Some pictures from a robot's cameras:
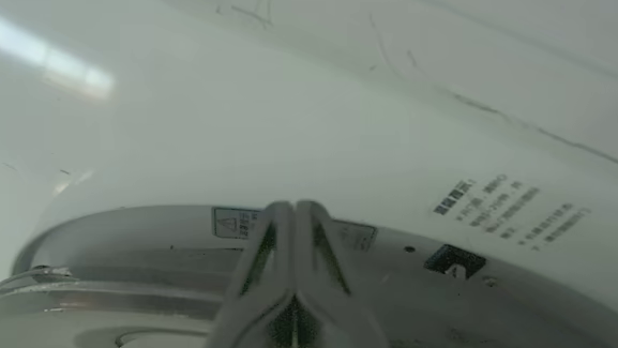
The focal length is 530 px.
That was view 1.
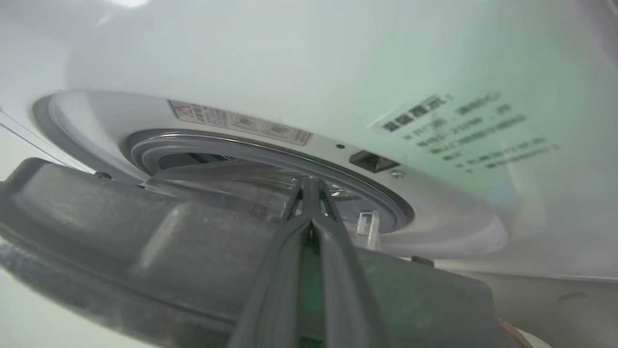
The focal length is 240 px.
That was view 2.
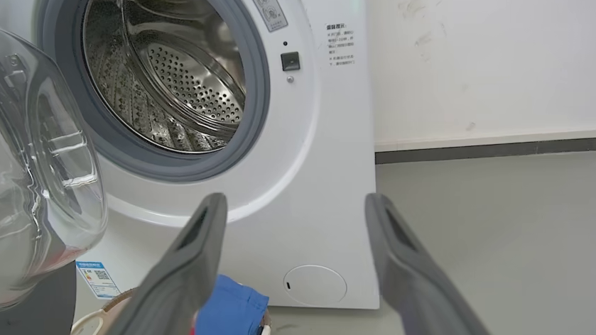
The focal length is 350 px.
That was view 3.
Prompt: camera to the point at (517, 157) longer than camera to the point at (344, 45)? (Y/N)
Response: Y.

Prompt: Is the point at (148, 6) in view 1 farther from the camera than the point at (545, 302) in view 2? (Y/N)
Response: N.

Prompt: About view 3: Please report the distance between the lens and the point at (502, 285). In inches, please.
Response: 26.7 in.

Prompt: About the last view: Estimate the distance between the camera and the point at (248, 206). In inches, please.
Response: 22.1 in.

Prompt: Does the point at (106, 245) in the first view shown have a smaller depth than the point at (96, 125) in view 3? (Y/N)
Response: Y.

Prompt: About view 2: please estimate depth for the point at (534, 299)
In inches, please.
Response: 15.5 in.

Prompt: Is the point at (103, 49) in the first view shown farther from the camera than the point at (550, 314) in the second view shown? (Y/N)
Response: N.

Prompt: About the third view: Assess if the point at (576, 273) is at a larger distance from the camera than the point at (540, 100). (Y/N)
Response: N.

